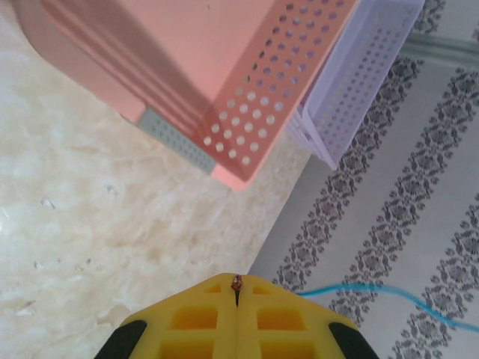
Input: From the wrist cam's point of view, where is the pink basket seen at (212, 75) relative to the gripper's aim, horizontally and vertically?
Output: 2 cm to the left, then 4 cm up
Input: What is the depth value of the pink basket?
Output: 28 cm
